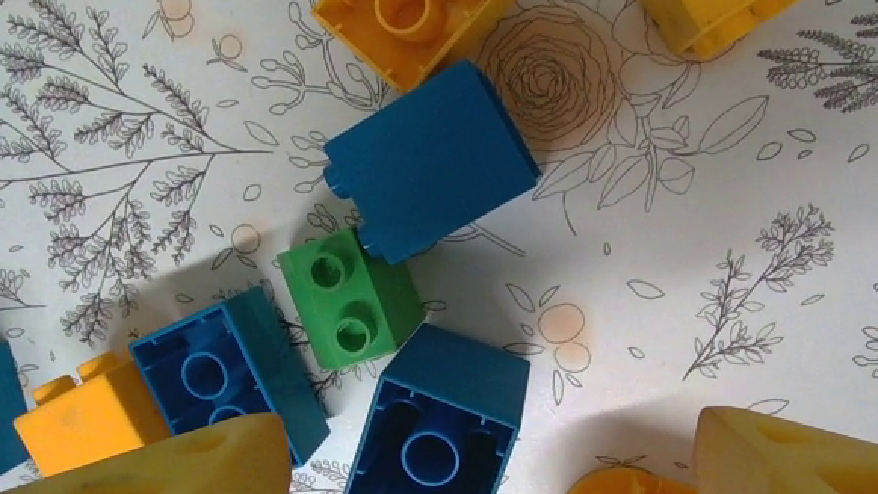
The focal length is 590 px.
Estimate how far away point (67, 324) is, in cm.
18.4
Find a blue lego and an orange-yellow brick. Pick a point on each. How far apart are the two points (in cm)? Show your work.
Blue lego: at (442, 156), depth ≈ 12.9 cm
Orange-yellow brick: at (98, 419), depth ≈ 14.9 cm
Offset in the image plane ≈ 11.0 cm
Depth offset = 14.9 − 12.9 = 2.0 cm
Straight-line distance = √(offset in the image plane² + depth offset²) = √(11.0² + 2.0²) = 11.2 cm
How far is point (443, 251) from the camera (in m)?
0.164
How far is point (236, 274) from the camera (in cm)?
17.4
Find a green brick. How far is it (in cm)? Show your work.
Position in the image: (357, 302)
Edge pixels: (331, 237), (379, 356)
Span in pixels = √((379 − 331)² + (356 − 237)²) = 128 px
Physical span ≈ 3.0 cm
Distance from the camera = focal length × physical span / span in pixels = 590 × 3.0 / 128 = 13.8 cm
